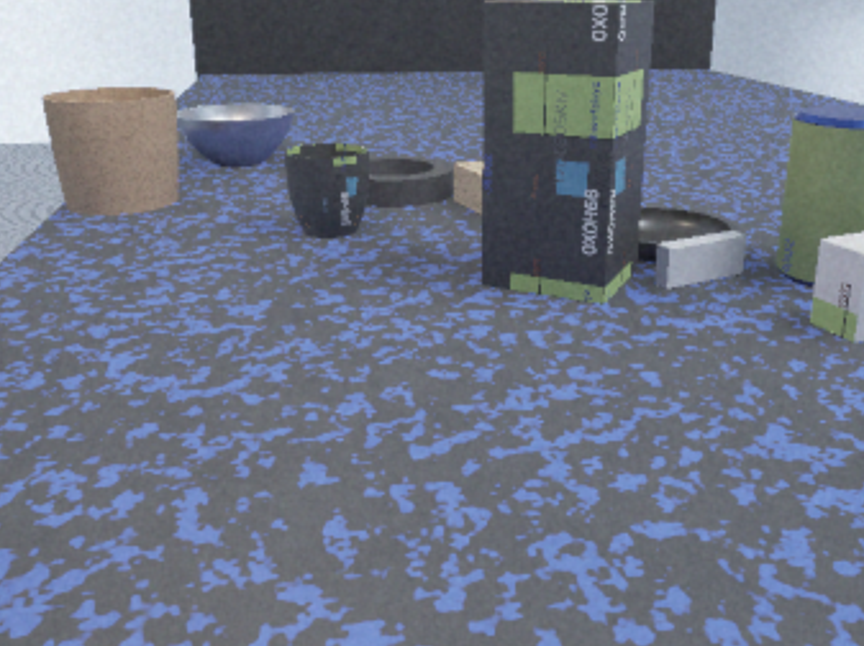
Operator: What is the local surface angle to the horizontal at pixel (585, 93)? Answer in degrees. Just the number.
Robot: 90
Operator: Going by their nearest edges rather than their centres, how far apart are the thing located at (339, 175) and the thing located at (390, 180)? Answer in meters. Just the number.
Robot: 0.051
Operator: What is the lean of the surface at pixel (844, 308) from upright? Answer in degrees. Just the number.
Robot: 1
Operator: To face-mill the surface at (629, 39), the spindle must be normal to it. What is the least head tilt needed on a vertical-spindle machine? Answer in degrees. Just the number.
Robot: 90
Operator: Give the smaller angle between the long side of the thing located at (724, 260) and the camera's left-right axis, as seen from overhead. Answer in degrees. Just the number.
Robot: 26
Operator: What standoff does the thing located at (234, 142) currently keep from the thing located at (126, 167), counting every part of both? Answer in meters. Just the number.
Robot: 0.071
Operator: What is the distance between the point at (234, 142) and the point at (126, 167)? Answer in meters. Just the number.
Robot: 0.171
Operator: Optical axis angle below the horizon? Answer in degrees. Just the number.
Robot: 22
